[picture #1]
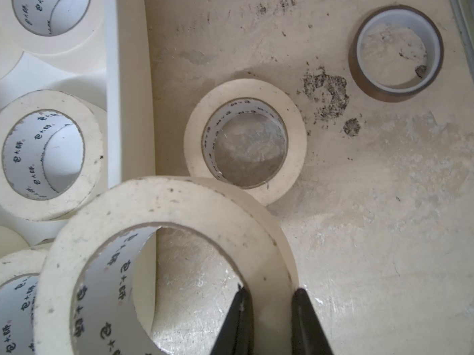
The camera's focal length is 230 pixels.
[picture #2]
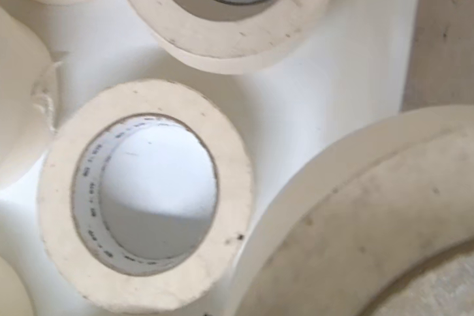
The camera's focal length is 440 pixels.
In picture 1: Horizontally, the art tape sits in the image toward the right.
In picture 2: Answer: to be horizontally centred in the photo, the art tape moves right.
